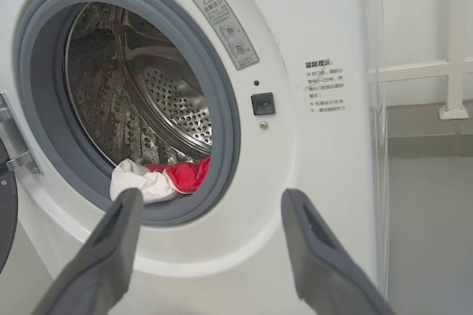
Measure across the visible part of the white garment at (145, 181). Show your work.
Physical size ~ 9.8 cm
Opposite edges: (111, 178), (174, 185)
Size in the image = sqrt((174 - 111)**2 + (185 - 178)**2) = 63 px
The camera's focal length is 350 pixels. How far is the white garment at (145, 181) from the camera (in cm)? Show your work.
Depth = focal length * physical size / size in the image = 350 * 9.8 / 63 = 54.4 cm
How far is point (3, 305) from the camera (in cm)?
83.3
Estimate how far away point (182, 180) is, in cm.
48.5
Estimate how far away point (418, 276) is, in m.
0.649
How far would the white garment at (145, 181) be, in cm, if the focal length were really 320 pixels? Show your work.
Depth = focal length * physical size / size in the image = 320 * 9.8 / 63 = 49.8 cm
